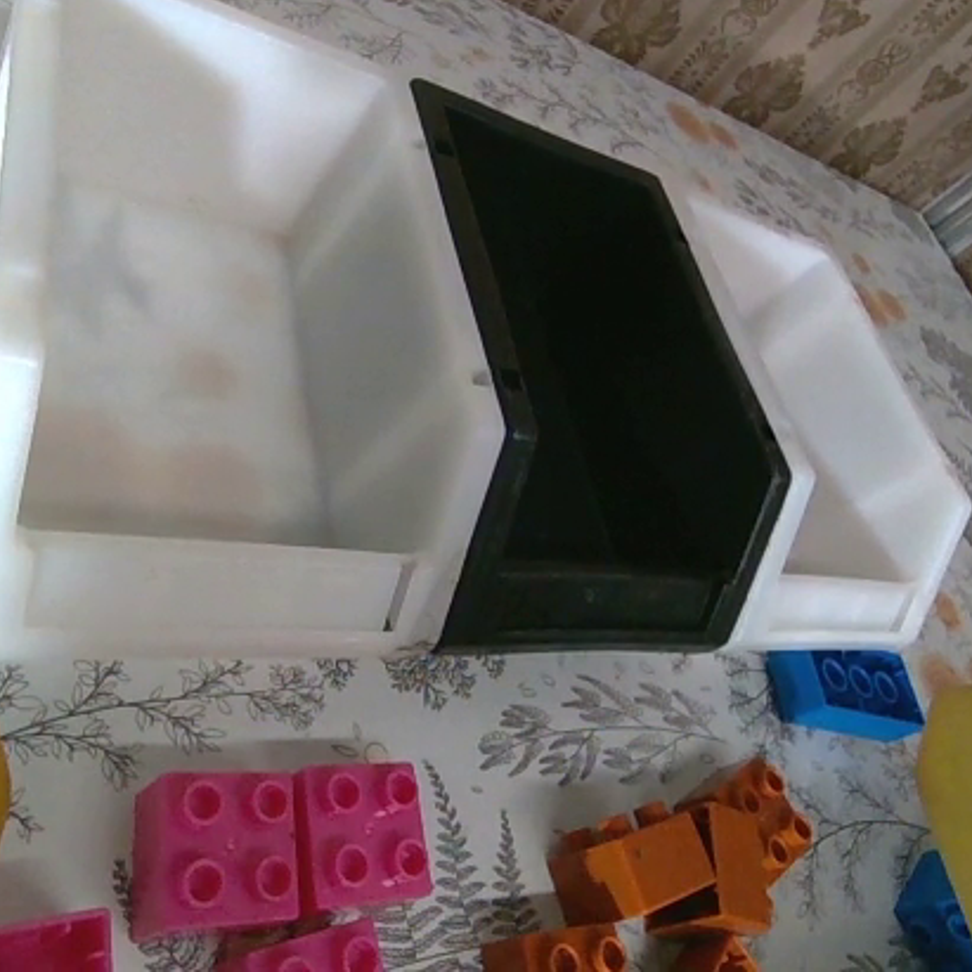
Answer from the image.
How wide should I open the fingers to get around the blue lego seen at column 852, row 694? About 1.2 inches
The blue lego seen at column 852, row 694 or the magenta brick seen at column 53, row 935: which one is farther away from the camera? The blue lego
